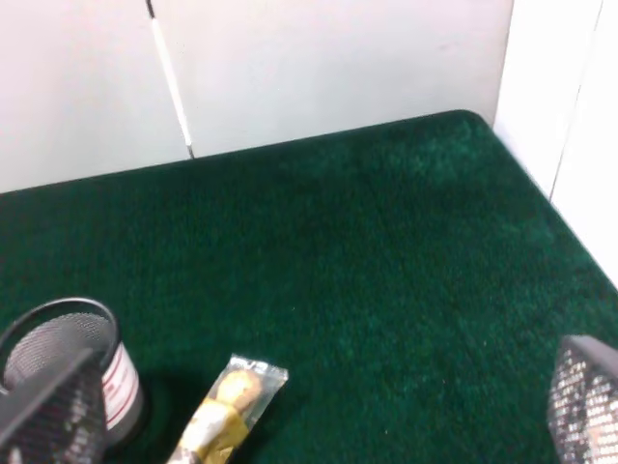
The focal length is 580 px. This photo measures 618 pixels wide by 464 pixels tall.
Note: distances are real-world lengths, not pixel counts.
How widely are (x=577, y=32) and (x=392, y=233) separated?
0.879ft

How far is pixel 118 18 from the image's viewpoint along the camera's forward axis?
24.32 inches

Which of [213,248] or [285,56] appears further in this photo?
[285,56]

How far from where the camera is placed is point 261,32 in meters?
0.659

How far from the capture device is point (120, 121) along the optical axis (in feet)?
2.286

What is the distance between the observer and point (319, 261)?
589 millimetres

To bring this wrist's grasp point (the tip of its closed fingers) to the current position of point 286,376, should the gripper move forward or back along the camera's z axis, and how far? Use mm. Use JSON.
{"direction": "forward", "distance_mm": 344}

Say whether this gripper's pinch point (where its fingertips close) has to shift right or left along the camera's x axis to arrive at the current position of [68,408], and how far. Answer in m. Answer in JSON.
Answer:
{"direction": "left", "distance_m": 0.043}

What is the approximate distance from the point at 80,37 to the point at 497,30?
19.05 inches

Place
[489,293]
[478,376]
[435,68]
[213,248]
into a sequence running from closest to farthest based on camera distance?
[478,376] → [489,293] → [213,248] → [435,68]

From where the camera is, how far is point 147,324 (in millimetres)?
546

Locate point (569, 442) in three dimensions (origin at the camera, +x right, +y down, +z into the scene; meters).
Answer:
(0.049, 0.038, 0.109)

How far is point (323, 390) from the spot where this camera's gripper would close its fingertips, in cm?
37.4

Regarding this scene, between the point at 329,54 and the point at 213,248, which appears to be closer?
the point at 213,248

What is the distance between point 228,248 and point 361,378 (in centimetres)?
20.8

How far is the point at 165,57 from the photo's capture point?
0.657 m

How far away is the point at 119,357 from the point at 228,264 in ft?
0.616

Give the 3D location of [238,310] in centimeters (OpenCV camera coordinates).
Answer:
(-6.6, 7.1, 54.9)

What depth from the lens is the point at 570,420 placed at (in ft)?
0.358

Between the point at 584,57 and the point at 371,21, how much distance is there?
9.19 inches

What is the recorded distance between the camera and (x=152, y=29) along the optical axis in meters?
0.633

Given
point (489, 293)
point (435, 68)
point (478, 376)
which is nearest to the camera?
point (478, 376)

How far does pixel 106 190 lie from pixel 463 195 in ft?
1.367

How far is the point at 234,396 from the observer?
446 millimetres

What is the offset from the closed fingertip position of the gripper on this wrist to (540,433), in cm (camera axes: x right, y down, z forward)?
(17.0, 11.7, 32.0)

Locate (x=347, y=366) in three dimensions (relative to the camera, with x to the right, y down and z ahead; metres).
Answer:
(0.034, 0.111, 0.495)

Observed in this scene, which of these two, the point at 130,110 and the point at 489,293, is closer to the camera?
the point at 489,293
